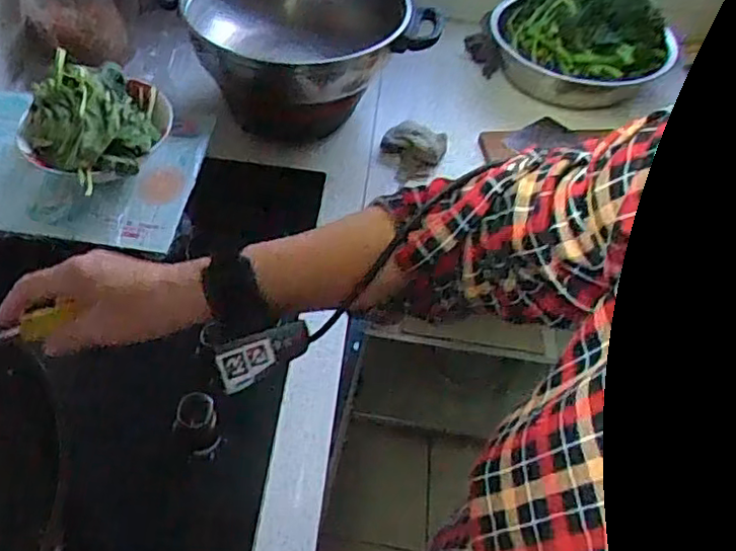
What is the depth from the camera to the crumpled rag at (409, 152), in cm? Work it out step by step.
Edges: (379, 147), (447, 147)
True size across the view ~ 10.1 cm
Size in the image = 447 - 379 = 68 px
Focal length ~ 650 px
Distance from the camera = focal length * true size / size in the image = 650 * 10.1 / 68 = 96.5 cm
